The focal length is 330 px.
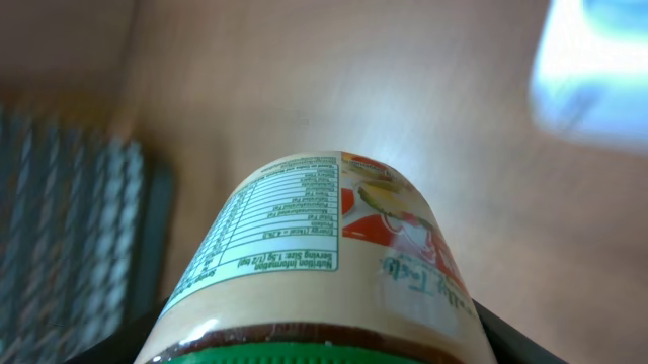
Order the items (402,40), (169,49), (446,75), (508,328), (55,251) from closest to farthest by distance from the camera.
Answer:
1. (508,328)
2. (446,75)
3. (402,40)
4. (55,251)
5. (169,49)

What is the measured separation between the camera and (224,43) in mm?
410

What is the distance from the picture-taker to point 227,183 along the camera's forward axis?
369mm

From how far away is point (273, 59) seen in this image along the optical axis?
34.3 cm

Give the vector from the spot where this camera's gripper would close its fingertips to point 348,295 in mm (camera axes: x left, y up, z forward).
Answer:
(-5, 16, -42)

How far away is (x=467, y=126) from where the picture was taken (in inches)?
8.19

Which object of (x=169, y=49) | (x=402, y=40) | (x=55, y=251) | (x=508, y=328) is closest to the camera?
(x=508, y=328)

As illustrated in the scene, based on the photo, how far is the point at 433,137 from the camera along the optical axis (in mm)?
221

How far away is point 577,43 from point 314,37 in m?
0.205

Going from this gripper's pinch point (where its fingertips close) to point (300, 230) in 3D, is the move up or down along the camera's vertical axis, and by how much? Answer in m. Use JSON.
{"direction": "up", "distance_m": 0.025}

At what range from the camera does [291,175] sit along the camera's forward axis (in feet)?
0.264

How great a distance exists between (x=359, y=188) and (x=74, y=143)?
0.414 metres

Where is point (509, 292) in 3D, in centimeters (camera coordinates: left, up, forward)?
(-10.6, -6.3, 18.2)

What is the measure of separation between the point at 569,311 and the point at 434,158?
11.0 centimetres

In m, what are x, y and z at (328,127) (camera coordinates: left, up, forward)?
(-0.006, 0.045, 0.282)

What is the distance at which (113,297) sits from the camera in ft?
1.348

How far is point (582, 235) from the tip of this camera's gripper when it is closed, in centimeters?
15.0

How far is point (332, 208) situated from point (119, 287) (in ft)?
1.480

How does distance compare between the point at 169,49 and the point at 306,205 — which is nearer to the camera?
the point at 306,205

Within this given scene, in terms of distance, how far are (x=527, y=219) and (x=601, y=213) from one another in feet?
0.106

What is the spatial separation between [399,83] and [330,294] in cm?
21.9

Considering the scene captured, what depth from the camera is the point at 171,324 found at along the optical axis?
0.059 m

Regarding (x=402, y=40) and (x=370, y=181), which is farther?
(x=402, y=40)

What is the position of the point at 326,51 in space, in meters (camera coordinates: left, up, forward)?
(-0.005, 0.117, 0.295)

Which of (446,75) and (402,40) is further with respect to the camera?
(402,40)

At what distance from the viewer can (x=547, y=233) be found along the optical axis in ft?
0.572

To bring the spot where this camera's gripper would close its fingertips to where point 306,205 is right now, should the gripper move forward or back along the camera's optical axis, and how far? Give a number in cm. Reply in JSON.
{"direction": "back", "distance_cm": 2.5}
